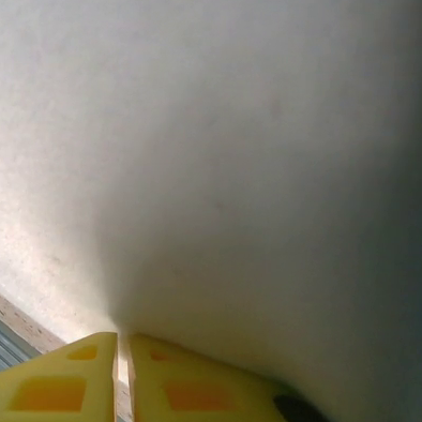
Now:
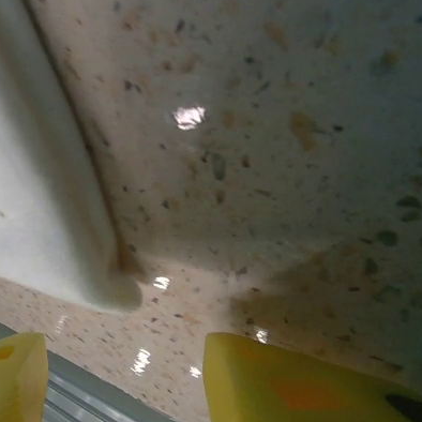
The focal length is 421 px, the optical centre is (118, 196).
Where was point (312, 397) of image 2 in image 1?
on the gripper
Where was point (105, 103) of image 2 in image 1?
moved
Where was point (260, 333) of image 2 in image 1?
moved
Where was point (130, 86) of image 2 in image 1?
moved
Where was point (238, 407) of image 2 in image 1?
on the gripper
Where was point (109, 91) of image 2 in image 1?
moved
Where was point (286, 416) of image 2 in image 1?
on the gripper
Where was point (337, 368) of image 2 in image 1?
on the gripper
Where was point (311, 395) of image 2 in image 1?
on the gripper
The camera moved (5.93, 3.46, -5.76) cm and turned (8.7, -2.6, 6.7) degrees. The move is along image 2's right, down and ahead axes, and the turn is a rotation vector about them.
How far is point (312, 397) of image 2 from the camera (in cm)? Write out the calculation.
Match in image 1: it moves with the camera, so can't triangulate
Depth ≈ 7.0 cm
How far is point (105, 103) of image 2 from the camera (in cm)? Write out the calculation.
Match in image 1: it moved, so can't triangulate
Depth ≈ 8.1 cm
